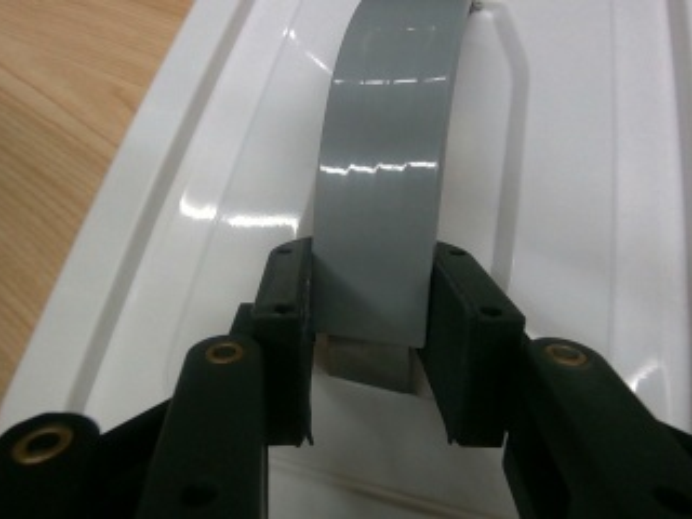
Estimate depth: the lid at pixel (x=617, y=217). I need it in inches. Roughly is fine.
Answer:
Approx. 5 in.
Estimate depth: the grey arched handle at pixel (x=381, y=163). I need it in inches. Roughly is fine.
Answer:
Approx. 3 in.
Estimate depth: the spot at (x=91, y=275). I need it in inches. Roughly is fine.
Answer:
Approx. 5 in.
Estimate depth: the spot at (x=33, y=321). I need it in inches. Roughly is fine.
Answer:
Approx. 5 in.
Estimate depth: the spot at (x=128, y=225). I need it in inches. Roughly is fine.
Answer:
Approx. 5 in.
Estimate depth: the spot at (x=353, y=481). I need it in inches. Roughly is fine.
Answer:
Approx. 4 in.
